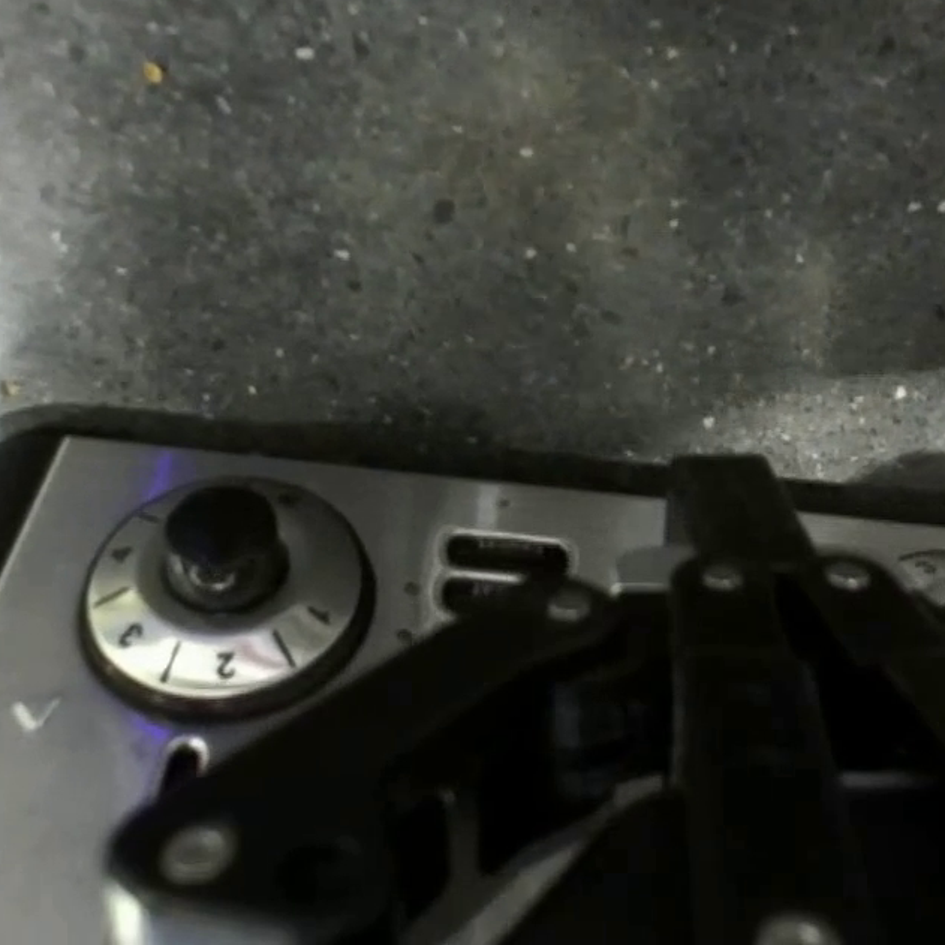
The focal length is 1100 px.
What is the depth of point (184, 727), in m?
0.179
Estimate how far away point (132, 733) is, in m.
0.177
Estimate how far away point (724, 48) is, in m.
0.171
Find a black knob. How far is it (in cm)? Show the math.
Location: (222, 586)
Endpoints: (225, 484), (225, 613)
Apparent size = 613 - 484 = 129 px
Real size ≈ 2.2 cm
Distance = focal length × real size / apparent size = 1100 × 2.2 / 129 = 18.8 cm
